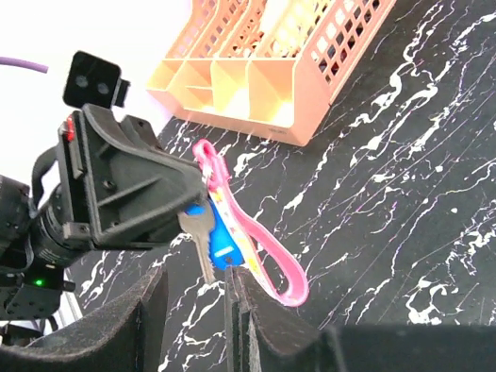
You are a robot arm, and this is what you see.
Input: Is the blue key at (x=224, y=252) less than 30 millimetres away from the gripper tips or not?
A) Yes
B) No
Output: B
